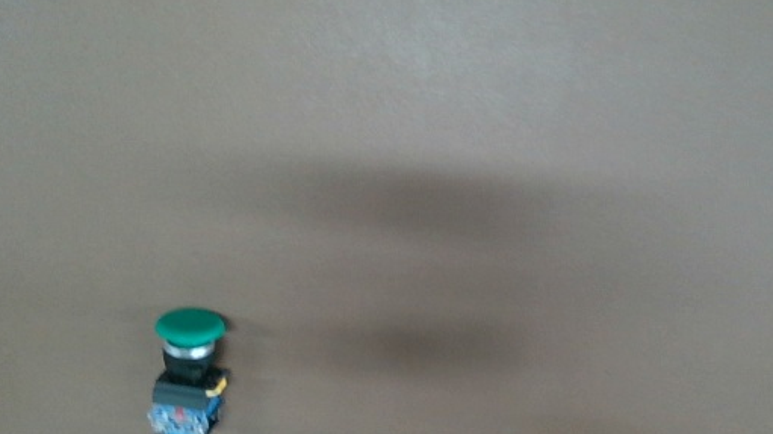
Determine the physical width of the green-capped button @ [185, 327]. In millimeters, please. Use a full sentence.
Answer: Edge to edge, the green-capped button @ [185, 327] spans 38 mm.
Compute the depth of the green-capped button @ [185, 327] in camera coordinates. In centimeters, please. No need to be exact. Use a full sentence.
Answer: The green-capped button @ [185, 327] appears at a camera distance of 34 cm.
